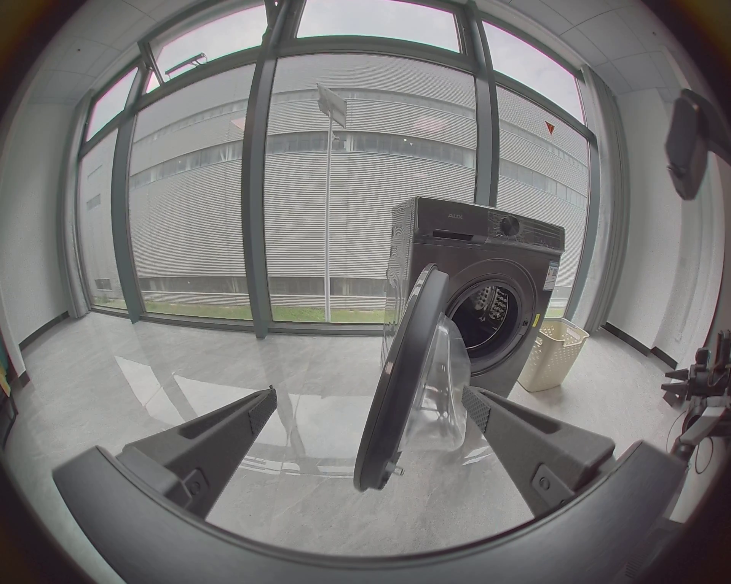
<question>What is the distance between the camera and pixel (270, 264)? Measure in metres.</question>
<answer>1.247</answer>
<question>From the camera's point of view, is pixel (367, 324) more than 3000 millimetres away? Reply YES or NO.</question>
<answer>NO</answer>
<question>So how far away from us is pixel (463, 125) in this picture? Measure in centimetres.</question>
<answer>97.0</answer>
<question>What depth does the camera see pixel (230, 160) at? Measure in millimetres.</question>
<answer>960</answer>
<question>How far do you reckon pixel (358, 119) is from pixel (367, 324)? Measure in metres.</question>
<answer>1.358</answer>
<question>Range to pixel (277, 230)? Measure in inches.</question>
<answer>46.3</answer>
